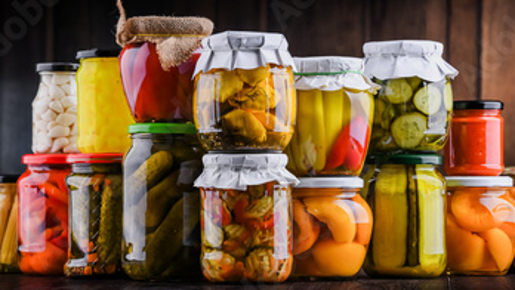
i wonder if the orange marmalade jar at (475, 139) is wider than 0.1 ft
Answer:
Yes.
I'm wondering how far the yellow preserve jar at (101, 104) is from the glass jar at (162, 203). Use feet. Number only.
Answer:
0.5
narrower than 0.43 ft, the glass jar at (162, 203)?
Answer:
Yes.
Based on this photo, what's the distance between the jar of red tomatoes at (43, 215) and the orange marmalade jar at (475, 139) in feet? Number only.
Answer:
1.7
What depth does the camera see the yellow preserve jar at (101, 104) at in feet? Number only.
Answer:
5.0
Give me a length estimate for the glass jar at (162, 203). Use feet. Number only.
Answer:
0.6
